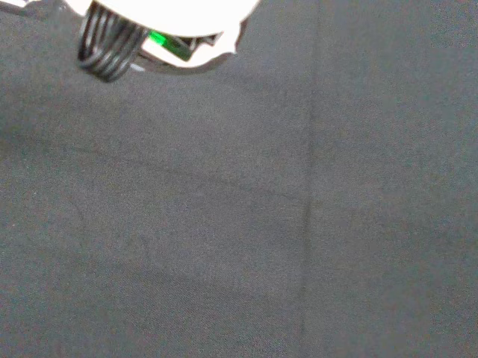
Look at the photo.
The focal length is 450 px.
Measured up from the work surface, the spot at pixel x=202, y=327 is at 0.00 m.
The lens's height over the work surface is 0.23 m.
